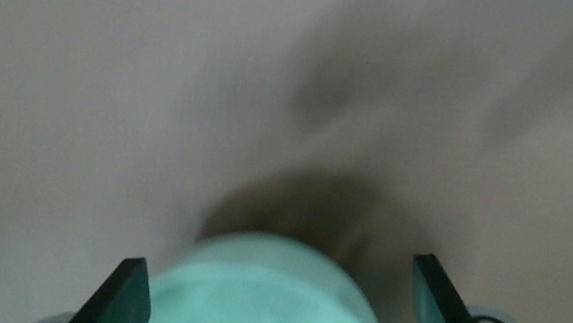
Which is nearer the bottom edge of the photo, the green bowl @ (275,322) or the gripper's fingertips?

the green bowl @ (275,322)

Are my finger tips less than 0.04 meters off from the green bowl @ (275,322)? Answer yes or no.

no

